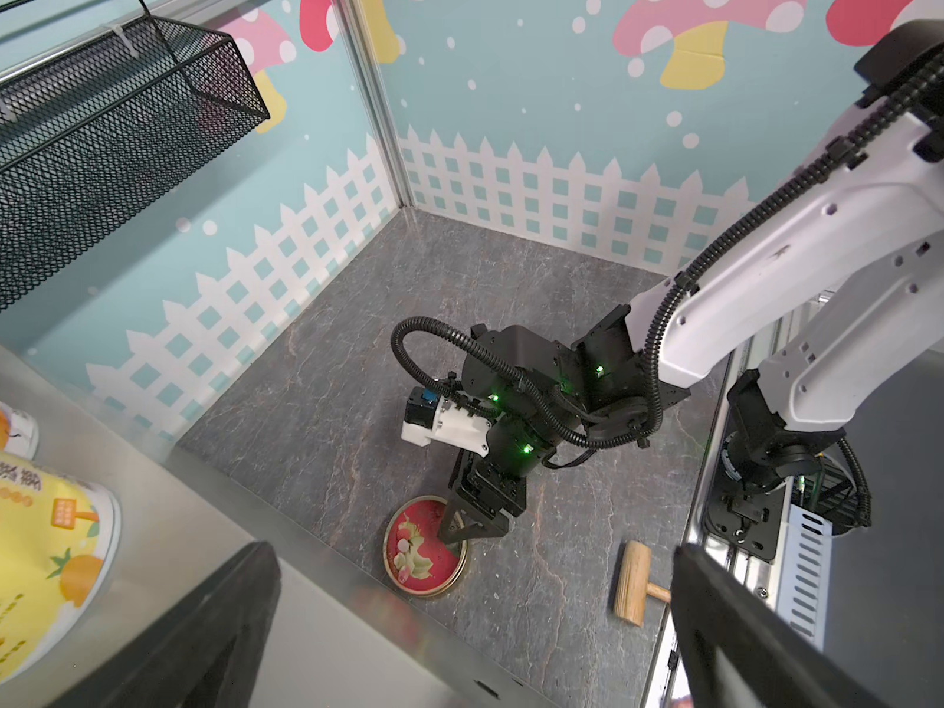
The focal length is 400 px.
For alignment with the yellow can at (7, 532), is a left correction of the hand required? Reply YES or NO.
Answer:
YES
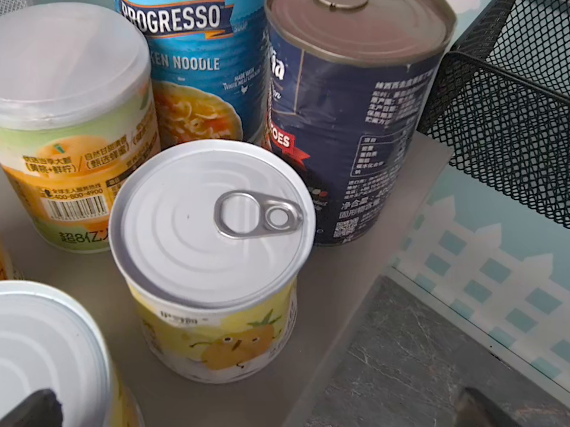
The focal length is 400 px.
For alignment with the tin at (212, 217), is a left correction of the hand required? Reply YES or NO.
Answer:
YES
